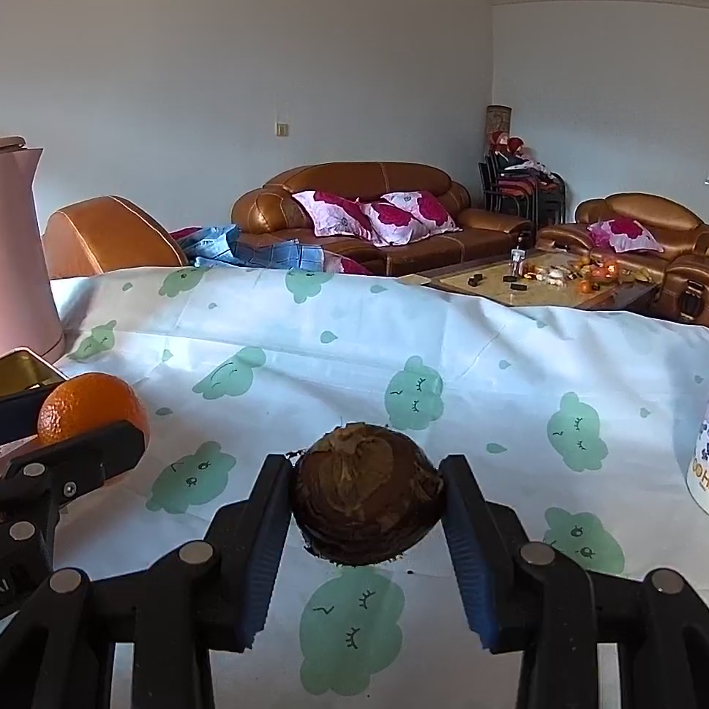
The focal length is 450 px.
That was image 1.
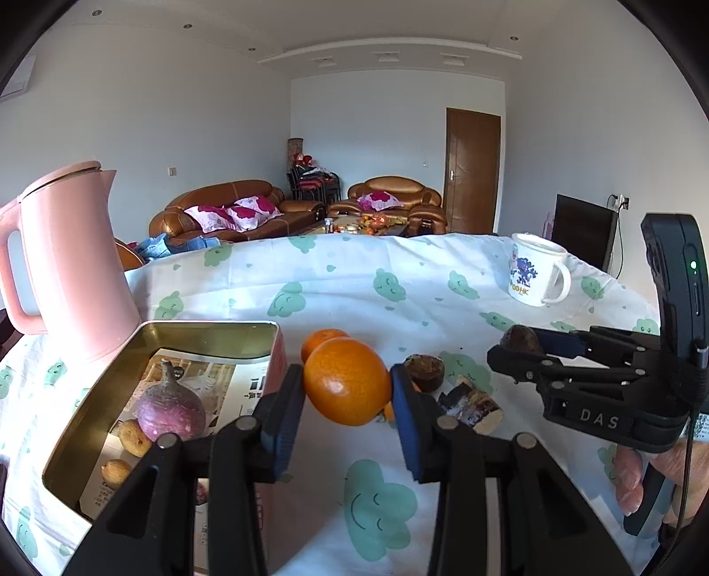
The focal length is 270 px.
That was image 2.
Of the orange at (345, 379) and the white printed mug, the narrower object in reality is the orange.
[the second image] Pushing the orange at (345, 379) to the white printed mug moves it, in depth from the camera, farther
